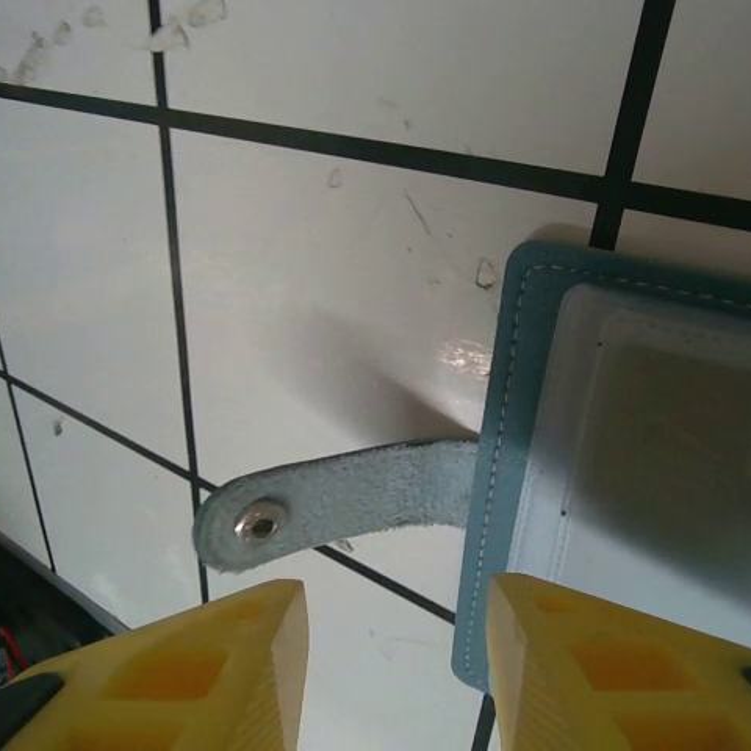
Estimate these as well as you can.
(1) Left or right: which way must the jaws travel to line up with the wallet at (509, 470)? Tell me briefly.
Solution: For alignment with the wallet at (509, 470), the direction of travel is right.
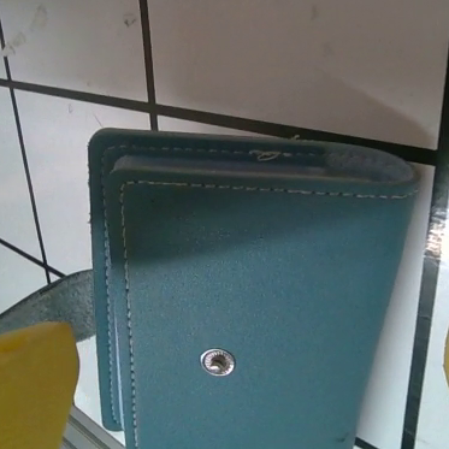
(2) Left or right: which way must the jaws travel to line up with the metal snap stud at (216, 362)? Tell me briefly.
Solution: For alignment with the metal snap stud at (216, 362), the direction of travel is left.
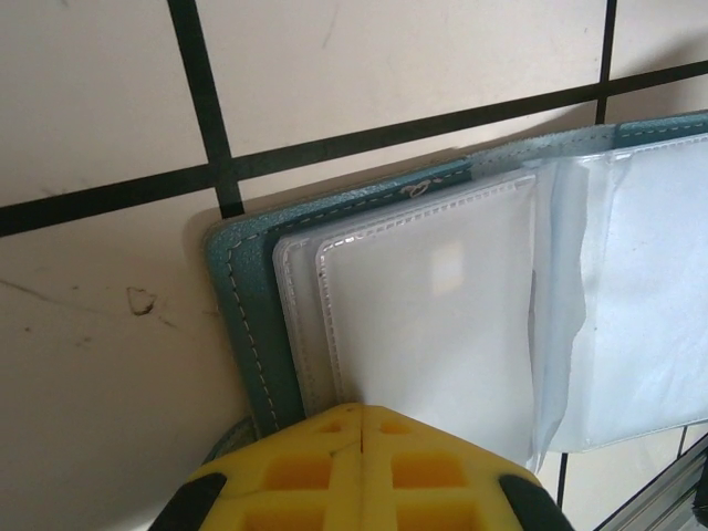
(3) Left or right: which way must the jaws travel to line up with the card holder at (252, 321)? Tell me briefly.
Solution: For alignment with the card holder at (252, 321), the direction of travel is left.
